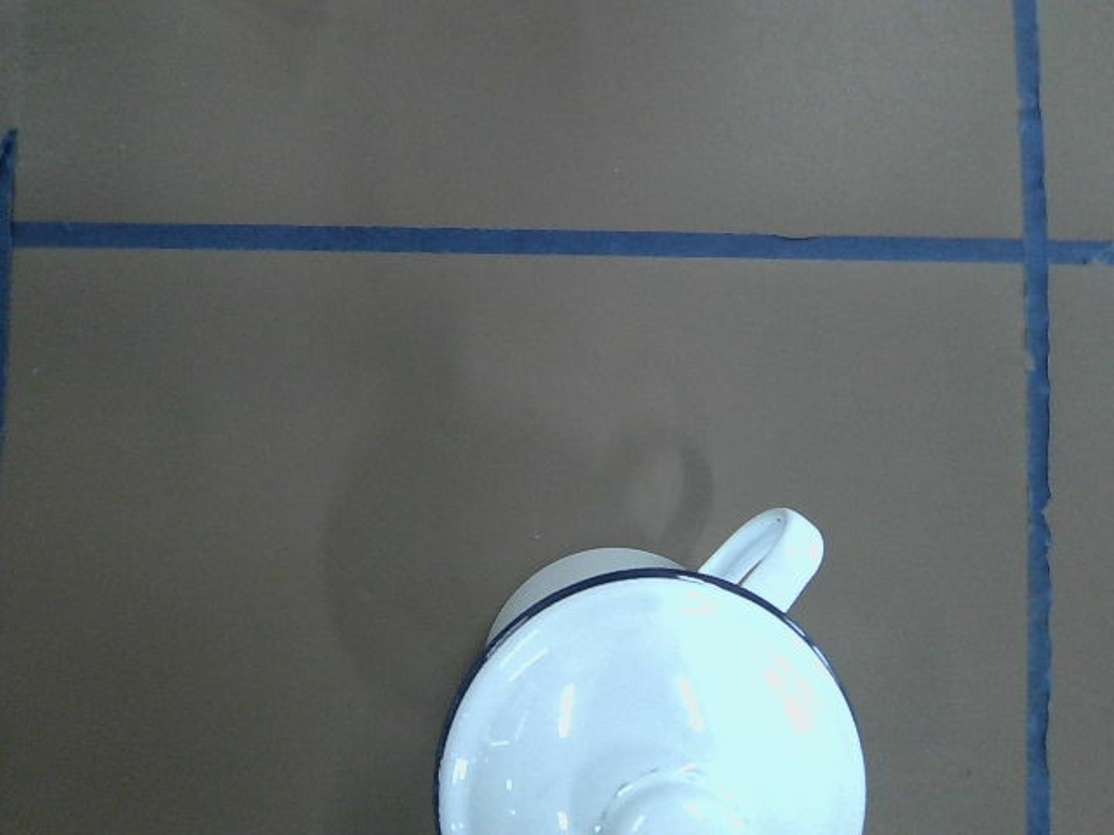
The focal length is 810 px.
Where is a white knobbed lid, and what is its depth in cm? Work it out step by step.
Location: (655, 703)
Edges: (458, 701), (846, 701)
Span in the image = 846 - 458 = 388 px
Real span ≈ 9.9 cm
Distance = focal length × real span / span in the image = 810 × 9.9 / 388 = 20.7 cm
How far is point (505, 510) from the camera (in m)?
0.309
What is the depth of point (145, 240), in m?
0.307
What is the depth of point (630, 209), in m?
0.314
